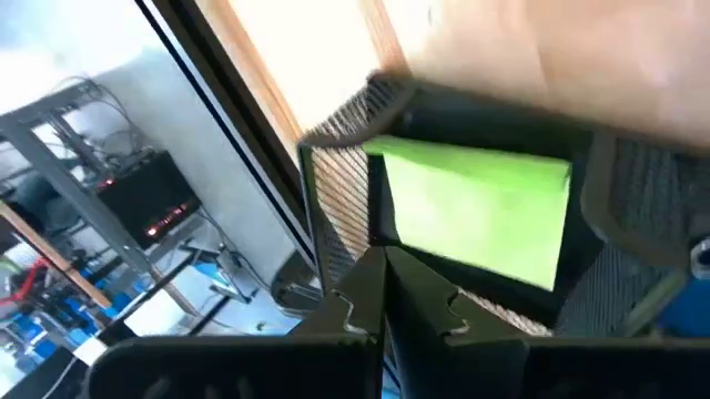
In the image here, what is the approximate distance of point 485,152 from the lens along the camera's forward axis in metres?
0.137

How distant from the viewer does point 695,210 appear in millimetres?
94

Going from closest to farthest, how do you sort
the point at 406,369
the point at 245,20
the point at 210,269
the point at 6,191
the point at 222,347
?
the point at 222,347
the point at 406,369
the point at 245,20
the point at 6,191
the point at 210,269

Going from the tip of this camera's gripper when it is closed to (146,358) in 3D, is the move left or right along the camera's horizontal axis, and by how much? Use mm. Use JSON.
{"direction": "left", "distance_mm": 30}

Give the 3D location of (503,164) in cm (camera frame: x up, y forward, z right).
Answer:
(1.4, 13.2, 5.4)

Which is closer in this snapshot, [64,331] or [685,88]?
[685,88]

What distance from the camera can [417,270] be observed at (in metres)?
0.085

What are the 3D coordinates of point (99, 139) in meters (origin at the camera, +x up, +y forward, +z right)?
(0.431, 2.413, -1.752)

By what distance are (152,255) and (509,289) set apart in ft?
9.173

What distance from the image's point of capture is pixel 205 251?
2800 mm

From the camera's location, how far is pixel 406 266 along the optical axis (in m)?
0.089

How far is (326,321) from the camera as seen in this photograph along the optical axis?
0.204 feet

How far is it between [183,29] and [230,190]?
7.242 ft

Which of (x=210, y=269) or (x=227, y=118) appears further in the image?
(x=210, y=269)

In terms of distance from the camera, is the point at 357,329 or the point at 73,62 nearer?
the point at 357,329

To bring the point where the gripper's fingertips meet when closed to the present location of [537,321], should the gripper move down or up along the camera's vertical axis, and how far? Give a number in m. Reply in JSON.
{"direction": "down", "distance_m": 0.043}

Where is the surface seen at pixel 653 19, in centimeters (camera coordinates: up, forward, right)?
(4.8, 9.3, 7.7)

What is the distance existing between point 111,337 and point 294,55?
2818 millimetres

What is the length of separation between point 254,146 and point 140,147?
2674 millimetres

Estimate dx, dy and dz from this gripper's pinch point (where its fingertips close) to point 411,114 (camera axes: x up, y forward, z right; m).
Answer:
(0.055, 0.036, 0.012)

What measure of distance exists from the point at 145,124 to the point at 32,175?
688mm

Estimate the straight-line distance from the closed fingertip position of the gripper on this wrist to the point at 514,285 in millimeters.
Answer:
99

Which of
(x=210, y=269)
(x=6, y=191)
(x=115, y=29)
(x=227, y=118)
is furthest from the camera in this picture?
(x=210, y=269)

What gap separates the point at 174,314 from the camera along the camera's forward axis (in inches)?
116.85

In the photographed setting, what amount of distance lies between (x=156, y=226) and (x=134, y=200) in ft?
0.759

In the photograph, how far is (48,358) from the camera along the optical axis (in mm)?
2082

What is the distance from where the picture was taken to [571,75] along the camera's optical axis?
0.110 m
